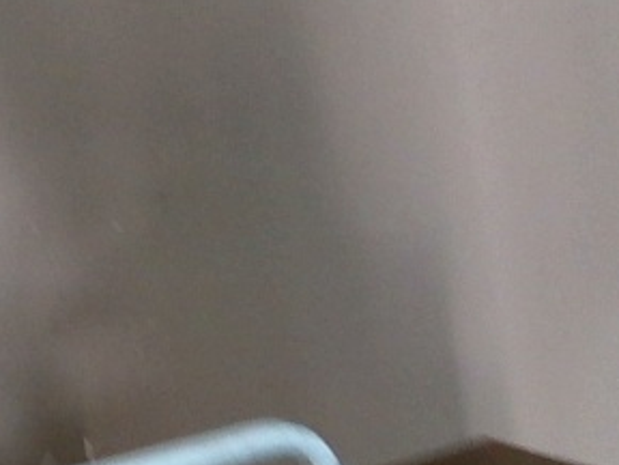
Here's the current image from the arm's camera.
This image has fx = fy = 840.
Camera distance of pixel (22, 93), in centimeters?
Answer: 34.8
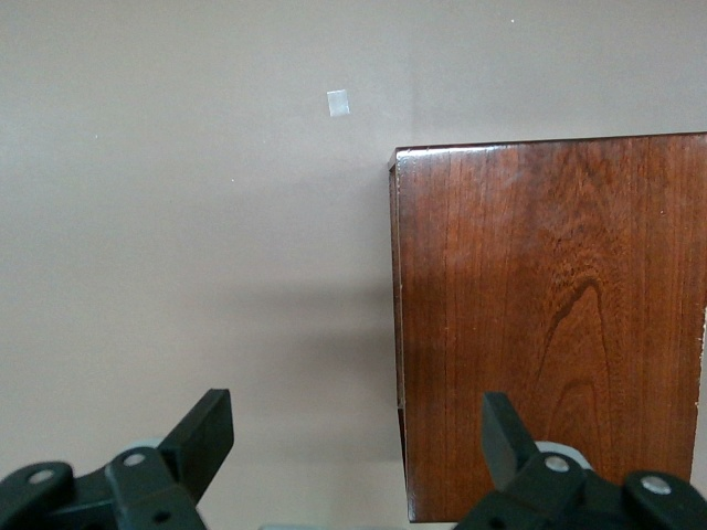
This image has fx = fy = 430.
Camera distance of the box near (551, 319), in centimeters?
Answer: 35.8
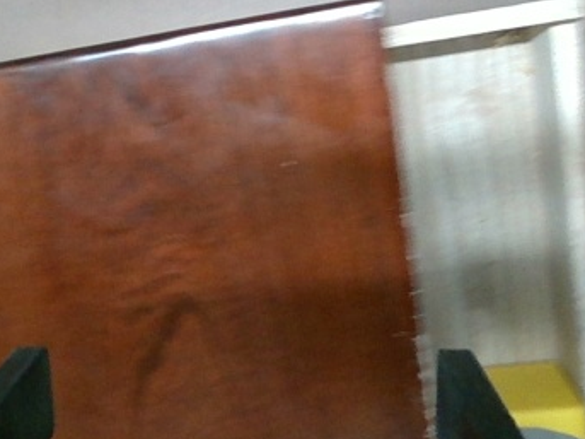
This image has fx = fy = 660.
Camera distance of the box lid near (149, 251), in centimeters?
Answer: 28.7
